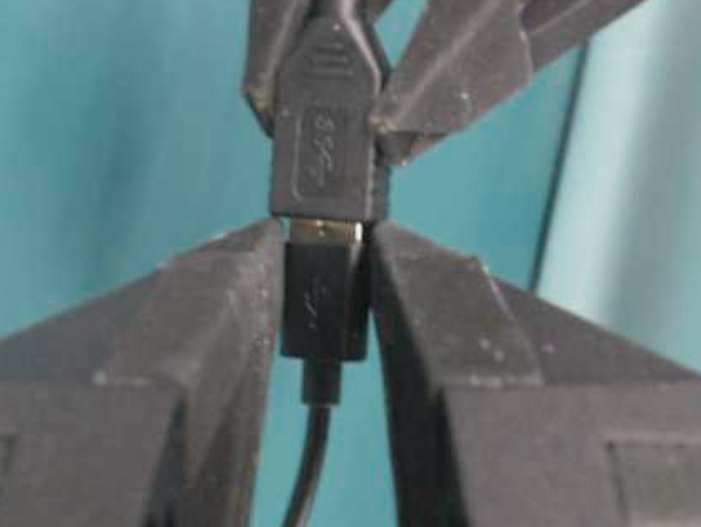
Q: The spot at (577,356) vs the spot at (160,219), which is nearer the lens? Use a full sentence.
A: Between the spot at (577,356) and the spot at (160,219), the one more in the foreground is the spot at (577,356).
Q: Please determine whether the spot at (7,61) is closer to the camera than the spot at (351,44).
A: No
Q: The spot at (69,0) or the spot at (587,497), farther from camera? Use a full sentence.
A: Of the pair the spot at (69,0) and the spot at (587,497), the one farther out is the spot at (69,0).
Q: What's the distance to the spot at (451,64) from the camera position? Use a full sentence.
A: The distance between the lens and the spot at (451,64) is 5.7 inches.
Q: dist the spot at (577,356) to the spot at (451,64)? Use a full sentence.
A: Measured in 3D, the distance from the spot at (577,356) to the spot at (451,64) is 2.5 inches.
